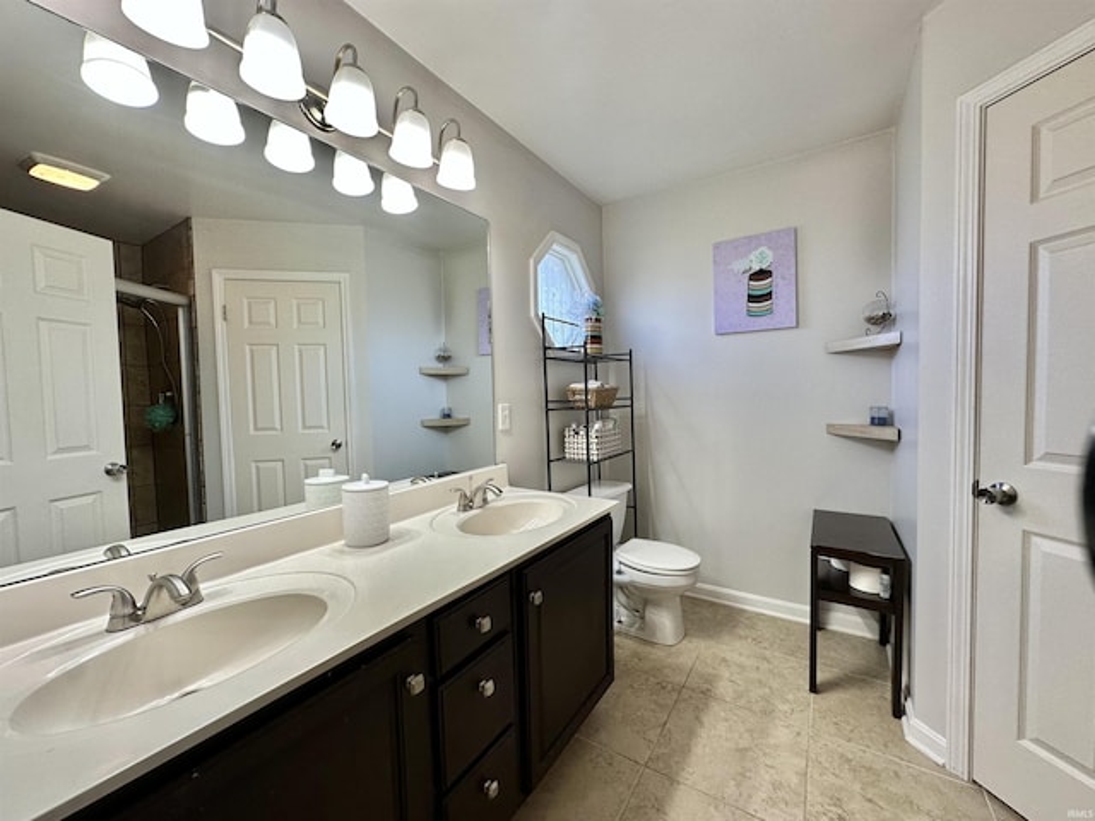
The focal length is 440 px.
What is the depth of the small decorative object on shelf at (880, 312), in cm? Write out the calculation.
Endpoints: (879, 290), (878, 333)
Actual span ≈ 19.8 cm
Span in pixels = √((879 - 878)² + (333 - 290)²) = 43 px
Distance from the camera = focal length × actual span / span in pixels = 440 × 19.8 / 43 = 202.6 cm
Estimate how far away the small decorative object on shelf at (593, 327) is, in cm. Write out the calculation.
Endpoints: (593, 294), (593, 354)
Actual span ≈ 32.6 cm
Span in pixels = 354 - 294 = 60 px
Distance from the camera = focal length × actual span / span in pixels = 440 × 32.6 / 60 = 239.1 cm
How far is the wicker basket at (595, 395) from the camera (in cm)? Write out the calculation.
Endpoints: (565, 392), (617, 397)
Actual span ≈ 27.2 cm
Span in pixels = √((617 - 565)² + (397 - 392)²) = 52 px
Distance from the camera = focal length × actual span / span in pixels = 440 × 27.2 / 52 = 230.2 cm
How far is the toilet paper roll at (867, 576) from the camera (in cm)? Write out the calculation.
Endpoints: (848, 578), (881, 578)
Actual span ≈ 12.8 cm
Span in pixels = 881 - 848 = 33 px
Distance from the camera = focal length × actual span / span in pixels = 440 × 12.8 / 33 = 170.7 cm
